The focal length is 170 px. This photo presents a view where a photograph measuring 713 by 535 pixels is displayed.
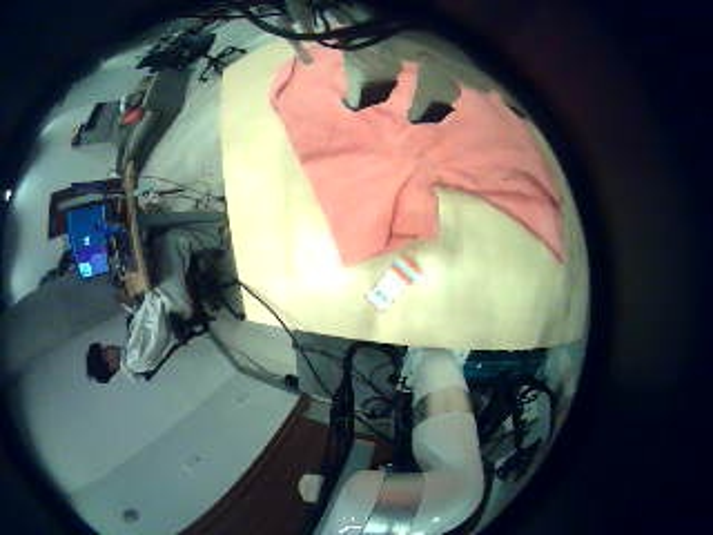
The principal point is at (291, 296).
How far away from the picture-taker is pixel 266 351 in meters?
1.604

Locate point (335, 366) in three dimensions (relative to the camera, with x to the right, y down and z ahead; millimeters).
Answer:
(145, 233, 520)

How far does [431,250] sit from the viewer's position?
185 millimetres

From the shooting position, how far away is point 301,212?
0.259 meters

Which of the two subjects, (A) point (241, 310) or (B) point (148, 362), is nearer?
(B) point (148, 362)

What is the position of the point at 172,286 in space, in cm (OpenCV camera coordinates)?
(-74.0, -6.4, 90.1)

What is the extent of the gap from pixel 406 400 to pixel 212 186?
1955 mm

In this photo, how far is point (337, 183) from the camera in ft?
0.700

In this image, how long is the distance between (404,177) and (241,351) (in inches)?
78.24

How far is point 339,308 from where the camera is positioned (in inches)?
11.20

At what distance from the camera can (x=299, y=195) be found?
0.249 meters

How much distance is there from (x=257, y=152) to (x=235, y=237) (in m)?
0.184

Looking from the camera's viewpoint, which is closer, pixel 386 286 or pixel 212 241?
pixel 386 286

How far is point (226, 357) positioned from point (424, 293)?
7.044ft

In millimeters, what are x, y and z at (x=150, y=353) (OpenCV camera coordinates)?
(-835, 336, 768)

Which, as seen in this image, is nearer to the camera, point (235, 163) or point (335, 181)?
point (335, 181)

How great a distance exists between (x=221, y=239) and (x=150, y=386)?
1.660 m

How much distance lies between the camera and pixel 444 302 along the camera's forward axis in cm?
19.4

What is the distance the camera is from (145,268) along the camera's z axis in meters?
0.672

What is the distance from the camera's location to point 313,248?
0.271 meters

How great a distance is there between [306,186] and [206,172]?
5.530 ft

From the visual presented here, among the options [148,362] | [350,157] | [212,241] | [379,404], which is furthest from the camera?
[212,241]

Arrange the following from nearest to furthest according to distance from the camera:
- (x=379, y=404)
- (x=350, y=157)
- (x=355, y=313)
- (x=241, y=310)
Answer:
(x=350, y=157) < (x=355, y=313) < (x=379, y=404) < (x=241, y=310)
